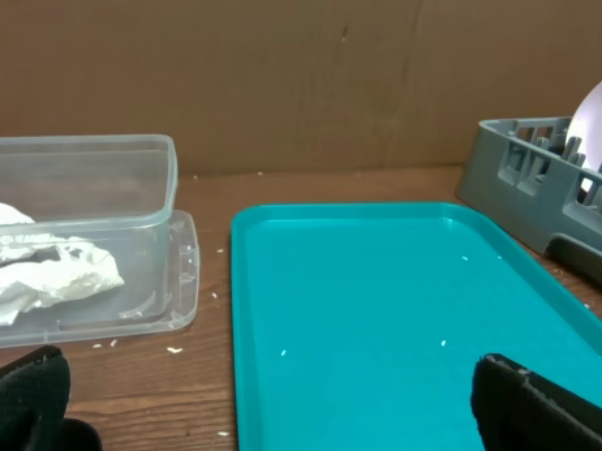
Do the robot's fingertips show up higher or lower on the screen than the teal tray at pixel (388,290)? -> The robot's fingertips are lower in the image.
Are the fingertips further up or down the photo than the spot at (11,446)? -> In the photo, the fingertips appear further up.
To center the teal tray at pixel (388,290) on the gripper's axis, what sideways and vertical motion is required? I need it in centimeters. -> Go 10.9cm right and 16.0cm down.
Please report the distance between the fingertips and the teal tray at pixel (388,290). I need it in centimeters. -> The teal tray at pixel (388,290) is 32.1cm away.
